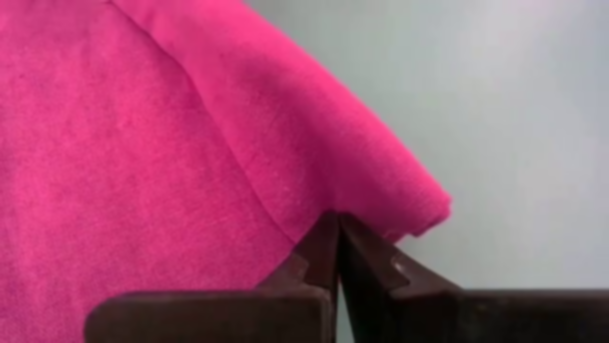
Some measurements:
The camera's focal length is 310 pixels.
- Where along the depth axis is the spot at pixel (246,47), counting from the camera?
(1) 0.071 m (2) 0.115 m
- 2
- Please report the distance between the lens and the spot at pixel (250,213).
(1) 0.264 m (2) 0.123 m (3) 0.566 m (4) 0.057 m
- 2
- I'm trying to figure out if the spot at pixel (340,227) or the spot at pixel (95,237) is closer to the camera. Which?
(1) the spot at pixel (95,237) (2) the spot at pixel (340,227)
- 2
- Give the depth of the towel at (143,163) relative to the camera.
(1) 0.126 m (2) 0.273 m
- 1
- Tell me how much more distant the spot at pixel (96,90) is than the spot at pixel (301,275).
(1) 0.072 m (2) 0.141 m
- 1
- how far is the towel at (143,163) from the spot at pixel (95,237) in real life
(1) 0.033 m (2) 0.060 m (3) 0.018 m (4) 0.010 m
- 1
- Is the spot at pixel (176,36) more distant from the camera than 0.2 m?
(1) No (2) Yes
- 1
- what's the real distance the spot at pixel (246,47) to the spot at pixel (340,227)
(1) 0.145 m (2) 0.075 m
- 2
